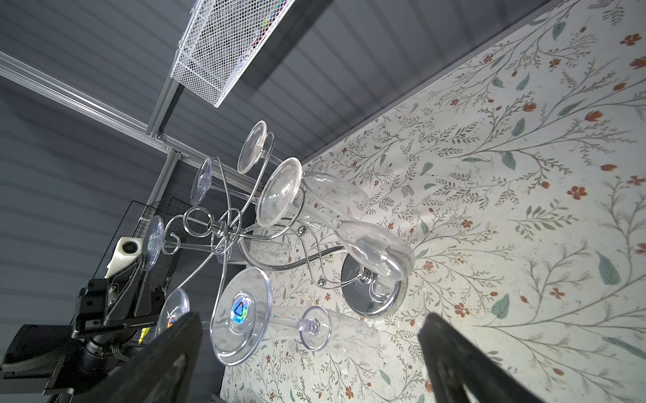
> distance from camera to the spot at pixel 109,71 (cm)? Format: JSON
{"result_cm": 63.5}
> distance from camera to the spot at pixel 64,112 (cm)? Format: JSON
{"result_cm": 69.5}
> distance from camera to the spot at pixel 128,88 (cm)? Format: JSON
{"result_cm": 68.0}
